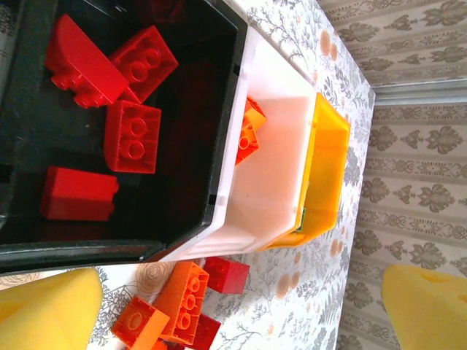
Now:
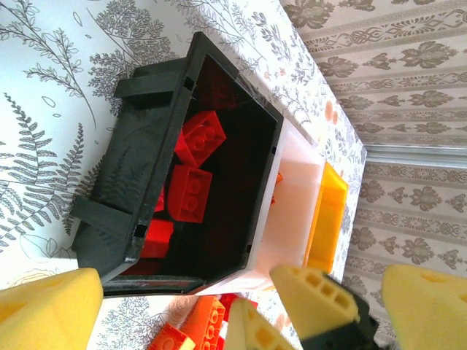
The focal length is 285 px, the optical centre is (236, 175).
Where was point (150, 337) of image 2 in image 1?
[115, 313]
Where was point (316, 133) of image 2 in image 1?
[311, 70]
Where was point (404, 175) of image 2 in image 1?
[419, 116]
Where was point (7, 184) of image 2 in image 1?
out of view
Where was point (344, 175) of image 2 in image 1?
[350, 120]
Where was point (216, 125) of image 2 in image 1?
[160, 47]
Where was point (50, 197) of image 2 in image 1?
out of view
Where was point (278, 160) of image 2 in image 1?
[245, 84]
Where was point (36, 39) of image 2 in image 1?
out of view
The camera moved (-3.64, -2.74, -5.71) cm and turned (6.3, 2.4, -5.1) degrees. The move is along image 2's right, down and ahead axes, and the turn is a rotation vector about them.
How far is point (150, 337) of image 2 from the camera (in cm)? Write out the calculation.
Same point in image 1: (115, 313)
Lens distortion: small
Without the rotation = (115, 313) rotated by (-6.3, -2.4, 5.1) degrees = (78, 344)
Parallax in x = 78 - 150 = -72 px
Pixels from centre = 78 - 236 = -158 px
Depth = (focal length * move right - pixels from centre * move ahead) / parallax = (285 * (-3.64) - (-158) * (-5.71)) / (-72) = (-1037.4 - 902.18) / (-72) = -1939.58 / (-72) = 26.9 cm
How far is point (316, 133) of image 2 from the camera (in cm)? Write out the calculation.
Same point in image 1: (311, 70)
Lens distortion: small
Without the rotation = (311, 70) rotated by (-6.3, -2.4, 5.1) degrees = (303, 111)
Parallax in y = 111 - 133 = -22 px
Pixels from centre = 111 - 175 = -64 px
Depth = (focal length * move down - pixels from centre * move ahead) / parallax = (285 * (-2.74) - (-64) * (-5.71)) / (-22) = (-780.9 - 365.44) / (-22) = -1146.34 / (-22) = 52.1 cm
